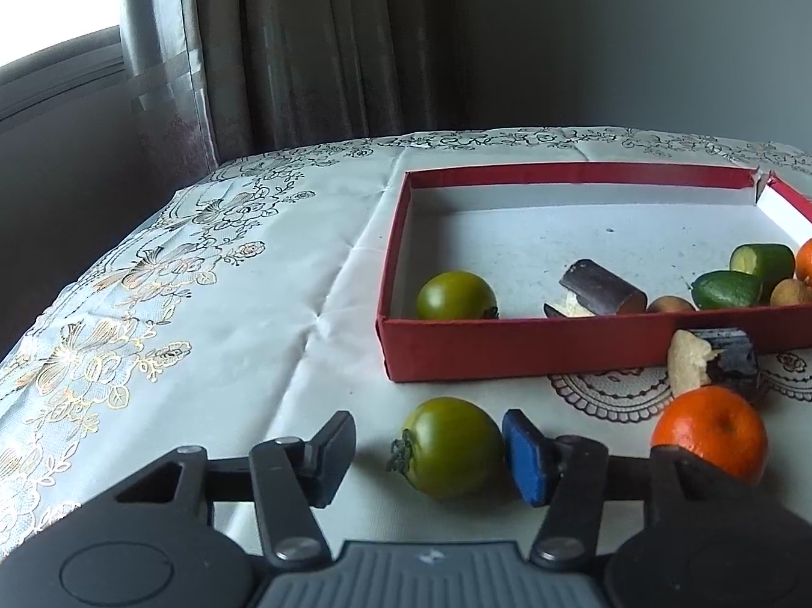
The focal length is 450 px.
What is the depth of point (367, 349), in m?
0.22
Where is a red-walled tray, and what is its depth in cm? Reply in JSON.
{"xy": [515, 225], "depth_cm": 31.0}
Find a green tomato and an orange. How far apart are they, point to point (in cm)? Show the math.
Green tomato: pixel (448, 453), depth ≈ 13.5 cm
Orange: pixel (708, 420), depth ≈ 12.1 cm
Difference in the image plane ≈ 8.4 cm
Depth difference = 13.5 - 12.1 = 1.4 cm
Distance = √(difference in the image plane² + depth difference²) = √(8.4² + 1.4²) = 8.5 cm
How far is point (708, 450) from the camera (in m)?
0.11
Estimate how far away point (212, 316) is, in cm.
25.6
